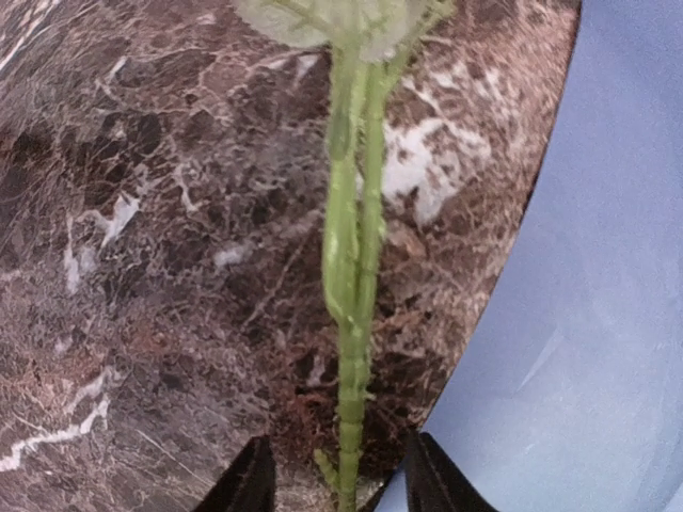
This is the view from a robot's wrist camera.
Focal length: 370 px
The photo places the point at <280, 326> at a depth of 0.099 m.
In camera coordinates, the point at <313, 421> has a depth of 0.099 m.
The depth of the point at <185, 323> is 0.102 m.
